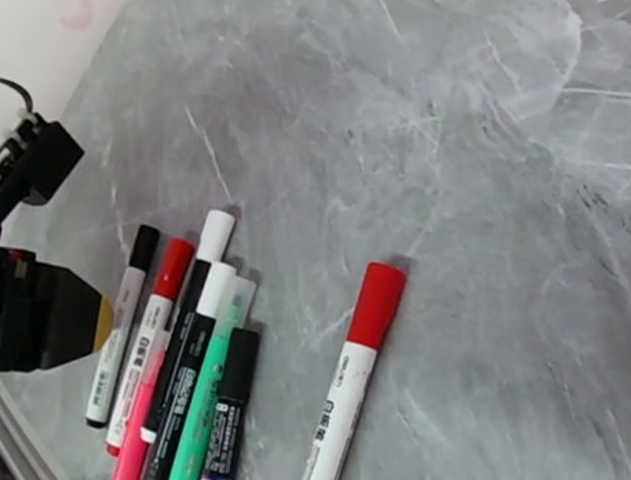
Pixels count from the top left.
closer: the lone pen at <329, 432> or the point at <156, 237>	The lone pen at <329, 432>.
the point at <323, 133> distance from viewpoint	0.341 m.
the point at <349, 71> camera distance	0.348 m.
the point at <128, 220> distance to camera	0.439 m.
depth to the point at <476, 206>	0.263 m.
